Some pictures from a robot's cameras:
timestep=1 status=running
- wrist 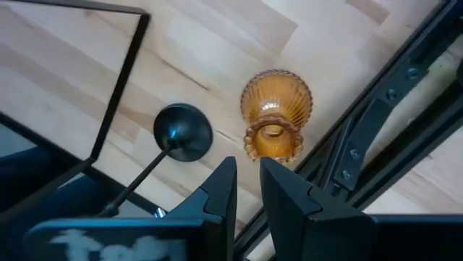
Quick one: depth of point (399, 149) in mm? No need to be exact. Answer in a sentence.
It's about 206 mm away.
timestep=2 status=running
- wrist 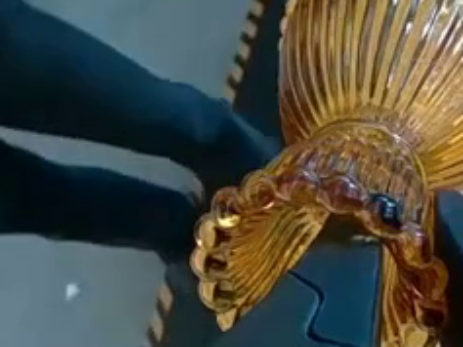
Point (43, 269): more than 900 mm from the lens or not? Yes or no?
Yes
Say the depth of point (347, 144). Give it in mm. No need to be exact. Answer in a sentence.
The camera is 107 mm from point (347, 144).
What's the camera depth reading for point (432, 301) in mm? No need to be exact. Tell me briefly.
Roughly 90 mm.
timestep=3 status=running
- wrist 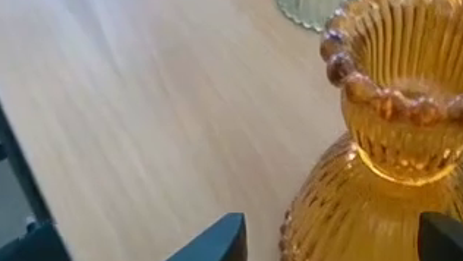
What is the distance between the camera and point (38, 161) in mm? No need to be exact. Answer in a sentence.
The depth is 200 mm.
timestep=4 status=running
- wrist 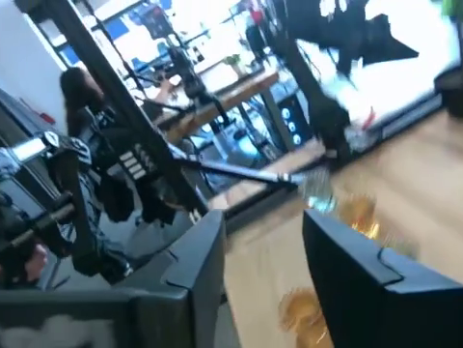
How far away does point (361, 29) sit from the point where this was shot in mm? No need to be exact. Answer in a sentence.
I'd say 476 mm.
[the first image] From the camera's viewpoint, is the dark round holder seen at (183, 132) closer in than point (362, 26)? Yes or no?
No
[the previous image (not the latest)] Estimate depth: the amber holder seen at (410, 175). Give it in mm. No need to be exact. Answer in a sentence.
The camera is 100 mm from the amber holder seen at (410, 175).
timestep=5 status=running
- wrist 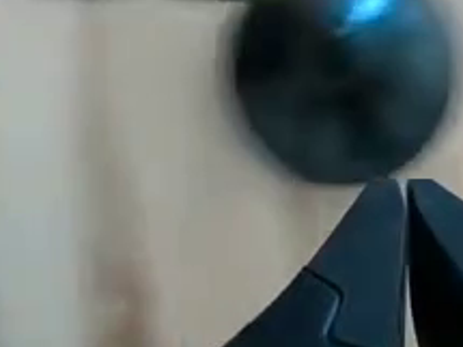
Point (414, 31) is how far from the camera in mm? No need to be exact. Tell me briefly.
About 185 mm.
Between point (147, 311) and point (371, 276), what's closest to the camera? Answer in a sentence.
Point (371, 276) is closer.
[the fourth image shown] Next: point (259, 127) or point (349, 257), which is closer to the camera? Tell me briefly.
Point (349, 257), by the look of it.
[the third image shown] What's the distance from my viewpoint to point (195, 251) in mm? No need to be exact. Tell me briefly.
Close to 84 mm.
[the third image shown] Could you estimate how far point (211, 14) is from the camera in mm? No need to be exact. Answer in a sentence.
The depth is 241 mm.
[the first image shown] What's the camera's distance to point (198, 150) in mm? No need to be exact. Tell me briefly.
Around 257 mm.
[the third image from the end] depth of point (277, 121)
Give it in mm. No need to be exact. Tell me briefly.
Somewhere near 192 mm.
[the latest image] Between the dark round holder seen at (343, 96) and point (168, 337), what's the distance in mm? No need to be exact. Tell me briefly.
Around 86 mm.
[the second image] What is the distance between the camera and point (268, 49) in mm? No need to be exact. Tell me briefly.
Depth: 1630 mm.
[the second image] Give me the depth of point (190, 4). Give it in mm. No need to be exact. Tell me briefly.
1814 mm from the camera.
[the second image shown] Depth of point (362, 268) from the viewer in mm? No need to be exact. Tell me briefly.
Roughly 75 mm from the viewpoint.
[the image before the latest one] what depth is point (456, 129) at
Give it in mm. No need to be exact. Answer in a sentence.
I'd estimate 668 mm.
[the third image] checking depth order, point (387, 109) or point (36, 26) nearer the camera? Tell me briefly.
Looks like point (387, 109).
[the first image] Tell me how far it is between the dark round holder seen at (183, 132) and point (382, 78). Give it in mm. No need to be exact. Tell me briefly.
Around 183 mm, point to point.
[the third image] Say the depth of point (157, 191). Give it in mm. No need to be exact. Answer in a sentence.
It's 181 mm away.
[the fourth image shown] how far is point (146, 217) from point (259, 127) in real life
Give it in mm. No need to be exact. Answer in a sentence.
The distance is about 1087 mm.
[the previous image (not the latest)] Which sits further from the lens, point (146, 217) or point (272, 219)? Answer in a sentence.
Point (146, 217) is the farther one.
